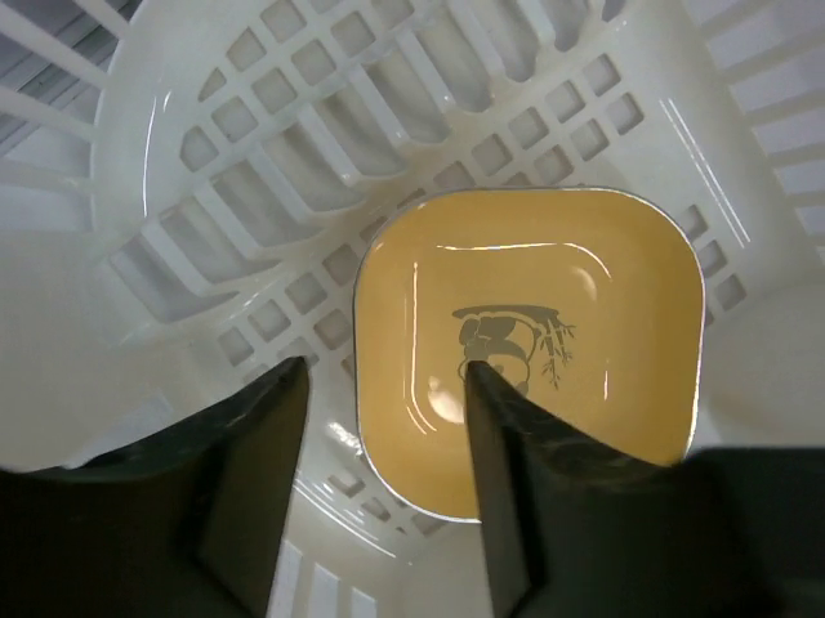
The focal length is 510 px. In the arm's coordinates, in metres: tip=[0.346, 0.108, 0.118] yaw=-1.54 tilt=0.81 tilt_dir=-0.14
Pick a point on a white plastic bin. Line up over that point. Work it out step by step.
White plastic bin: at (194, 205)
Spot straight below the gripper: (365, 341)
Error right in the picture ≈ -0.064 m
Error up in the picture ≈ 0.054 m
Picture right, in the arm's axes = (cos(yaw), sin(yaw)) = (cos(-1.54), sin(-1.54)) = (0.031, -1.000)
Picture up, in the arm's axes = (-sin(yaw), cos(yaw)) = (1.000, 0.031)
Move = error right × picture right + error up × picture up = -0.064 × (0.031, -1.000) + 0.054 × (1.000, 0.031) = (0.052, 0.066) m
New position = tip + move = (0.346, 0.108) + (0.052, 0.066) = (0.398, 0.174) m
Length of the move = √(0.052² + 0.066²) = 0.084 m
Lined up before the move (within 0.02 m)? 0.084 ≥ 0.02, so no
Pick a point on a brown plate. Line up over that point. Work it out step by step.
Brown plate: at (571, 289)
Spot straight below the gripper: (365, 341)
Error right in the picture ≈ 0.096 m
Error up in the picture ≈ 0.021 m
Picture right, in the arm's axes = (cos(yaw), sin(yaw)) = (cos(-1.54), sin(-1.54)) = (0.031, -1.000)
Picture up, in the arm's axes = (-sin(yaw), cos(yaw)) = (1.000, 0.031)
Move = error right × picture right + error up × picture up = 0.096 × (0.031, -1.000) + 0.021 × (1.000, 0.031) = (0.024, -0.095) m
New position = tip + move = (0.346, 0.108) + (0.024, -0.095) = (0.370, 0.013) m
Length of the move = √(0.024² + (-0.095)²) = 0.098 m
Lined up before the move (within 0.02 m)? 0.098 ≥ 0.02, so no
